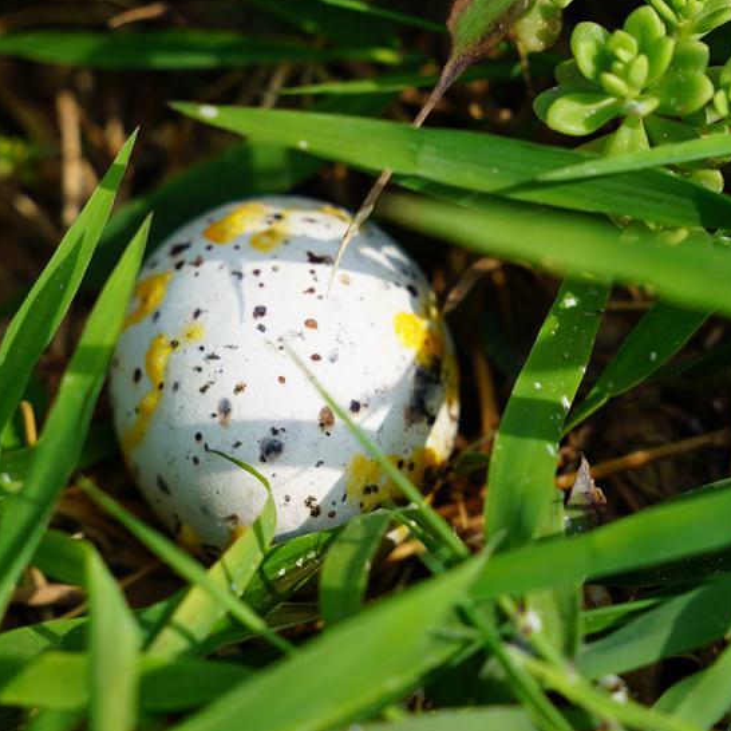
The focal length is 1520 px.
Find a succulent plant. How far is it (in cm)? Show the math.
Pixel: (625, 75)
Endpoints: (534, 102), (708, 54)
Apparent size = √((708 - 534)² + (102 - 54)²) = 180 px
True size ≈ 1.4 cm
Distance from the camera = focal length · true size / apparent size = 1520 · 1.4 / 180 = 11.8 cm
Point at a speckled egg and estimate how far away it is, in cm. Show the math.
Pixel: (256, 382)
Endpoints: (130, 467), (425, 277)
Apparent size = √((425 - 130)² + (467 - 277)²) = 351 px
True size ≈ 2.8 cm
Distance from the camera = focal length · true size / apparent size = 1520 · 2.8 / 351 = 12.1 cm
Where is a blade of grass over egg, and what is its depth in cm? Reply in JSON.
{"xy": [490, 168], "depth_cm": 11.7}
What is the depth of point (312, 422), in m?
0.12
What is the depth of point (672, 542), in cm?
10.3
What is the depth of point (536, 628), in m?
0.11
